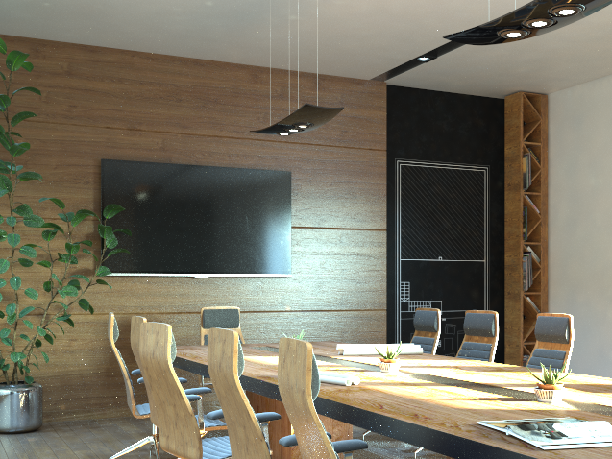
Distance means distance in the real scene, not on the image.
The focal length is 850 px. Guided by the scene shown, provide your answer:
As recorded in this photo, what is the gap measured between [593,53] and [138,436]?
5.85 metres

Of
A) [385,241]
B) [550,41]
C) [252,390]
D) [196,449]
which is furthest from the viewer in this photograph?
[385,241]

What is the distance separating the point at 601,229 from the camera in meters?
9.57

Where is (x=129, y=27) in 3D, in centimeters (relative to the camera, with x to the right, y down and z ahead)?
(-162, -186, 815)

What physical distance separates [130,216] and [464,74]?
158 inches

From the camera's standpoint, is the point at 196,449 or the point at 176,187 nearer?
the point at 196,449

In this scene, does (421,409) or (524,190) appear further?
(524,190)

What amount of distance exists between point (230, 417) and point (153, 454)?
296 centimetres

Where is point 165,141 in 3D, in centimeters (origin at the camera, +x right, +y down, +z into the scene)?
(-144, -90, 900)

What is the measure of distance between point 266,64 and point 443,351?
157 inches

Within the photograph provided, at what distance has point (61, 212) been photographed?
8.55 metres

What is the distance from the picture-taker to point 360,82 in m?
9.94

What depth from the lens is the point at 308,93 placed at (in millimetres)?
9671

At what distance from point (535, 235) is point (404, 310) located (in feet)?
6.35

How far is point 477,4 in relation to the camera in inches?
287

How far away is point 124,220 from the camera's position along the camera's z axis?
870 cm

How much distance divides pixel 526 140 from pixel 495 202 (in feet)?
2.86

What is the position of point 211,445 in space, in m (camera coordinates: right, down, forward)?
(-0.53, 1.21, 4.76)

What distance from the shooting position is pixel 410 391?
13.5 feet

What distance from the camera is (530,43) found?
8.41 meters

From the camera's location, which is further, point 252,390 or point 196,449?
point 252,390

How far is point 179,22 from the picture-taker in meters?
7.97

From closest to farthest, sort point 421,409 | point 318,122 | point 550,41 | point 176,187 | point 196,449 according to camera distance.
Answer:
1. point 421,409
2. point 196,449
3. point 318,122
4. point 550,41
5. point 176,187
